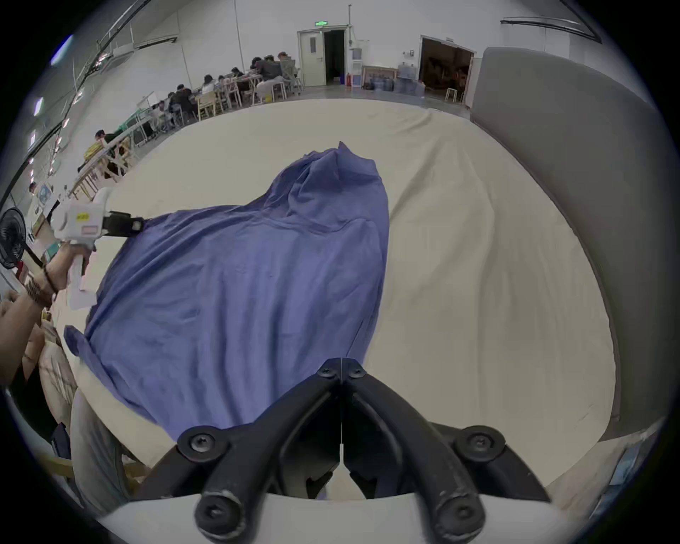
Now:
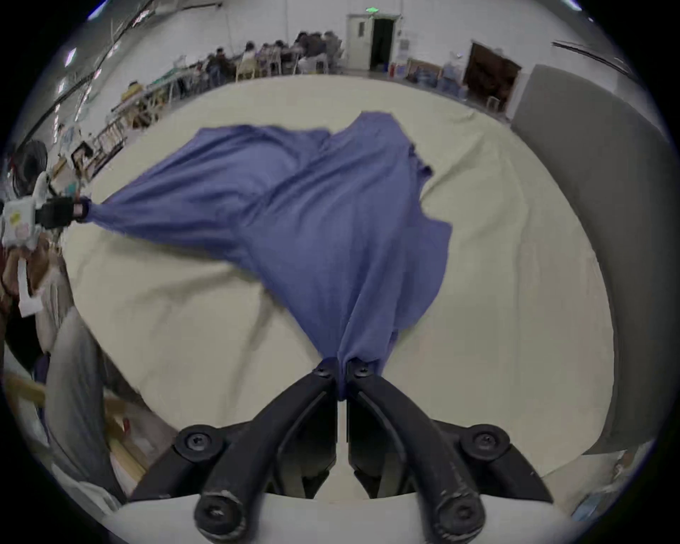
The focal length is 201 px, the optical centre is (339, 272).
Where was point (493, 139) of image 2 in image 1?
[451, 141]
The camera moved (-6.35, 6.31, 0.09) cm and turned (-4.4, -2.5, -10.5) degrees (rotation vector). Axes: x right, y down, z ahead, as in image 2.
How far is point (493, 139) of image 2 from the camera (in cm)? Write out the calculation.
In image 1: (451, 141)
Lens distortion: too large to triangulate
Estimated depth ~ 43.9 cm
